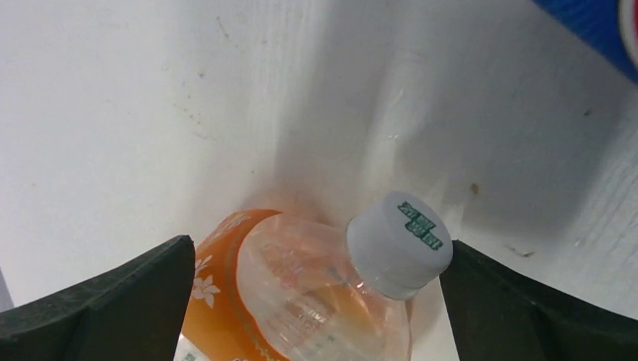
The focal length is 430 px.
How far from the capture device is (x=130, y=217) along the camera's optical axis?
261 mm

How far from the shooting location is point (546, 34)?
0.118 meters

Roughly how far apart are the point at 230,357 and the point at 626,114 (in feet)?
0.454

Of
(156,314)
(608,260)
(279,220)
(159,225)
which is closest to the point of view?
(156,314)

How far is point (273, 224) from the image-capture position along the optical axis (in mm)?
164

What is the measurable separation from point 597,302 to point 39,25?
10.97 inches

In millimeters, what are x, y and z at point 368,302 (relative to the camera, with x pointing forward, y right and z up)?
(147, 17, -42)

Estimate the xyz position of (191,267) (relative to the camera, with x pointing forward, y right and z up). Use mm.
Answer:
(142, -42, -29)

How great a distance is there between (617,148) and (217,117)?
0.489 feet

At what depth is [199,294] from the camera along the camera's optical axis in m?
0.141

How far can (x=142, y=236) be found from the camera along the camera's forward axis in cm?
26.3

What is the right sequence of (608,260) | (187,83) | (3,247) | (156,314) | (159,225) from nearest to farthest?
(156,314) → (608,260) → (187,83) → (159,225) → (3,247)

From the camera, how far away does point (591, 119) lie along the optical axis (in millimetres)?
122

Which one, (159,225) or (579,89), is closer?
(579,89)

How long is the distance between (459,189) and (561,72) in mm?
49

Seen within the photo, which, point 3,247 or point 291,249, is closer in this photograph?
point 291,249

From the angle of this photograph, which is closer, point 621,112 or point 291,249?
point 621,112

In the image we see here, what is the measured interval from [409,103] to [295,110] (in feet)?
0.151

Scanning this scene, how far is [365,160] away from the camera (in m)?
0.164

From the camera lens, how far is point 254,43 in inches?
6.47

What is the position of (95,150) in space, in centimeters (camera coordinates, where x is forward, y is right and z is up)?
(24.7, -12.8, 1.7)

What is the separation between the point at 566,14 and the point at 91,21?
0.649 ft

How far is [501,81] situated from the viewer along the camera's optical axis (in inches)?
5.07
